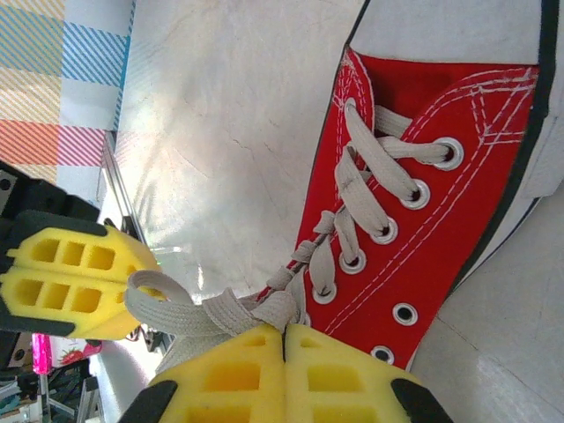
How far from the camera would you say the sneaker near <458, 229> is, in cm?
Approximately 10.3 centimeters
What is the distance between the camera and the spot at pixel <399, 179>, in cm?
Approximately 11.0 centimeters
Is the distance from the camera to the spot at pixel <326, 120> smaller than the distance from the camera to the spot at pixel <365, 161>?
No
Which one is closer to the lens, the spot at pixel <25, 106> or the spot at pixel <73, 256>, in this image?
The spot at pixel <73, 256>
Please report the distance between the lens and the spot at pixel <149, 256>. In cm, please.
Approximately 17.0 centimeters
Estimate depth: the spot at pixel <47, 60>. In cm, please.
Approximately 52.9 centimeters
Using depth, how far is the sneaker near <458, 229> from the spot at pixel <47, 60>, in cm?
Approximately 63.9 centimeters
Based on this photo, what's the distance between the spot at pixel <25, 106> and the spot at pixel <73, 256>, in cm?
Approximately 54.7 centimeters
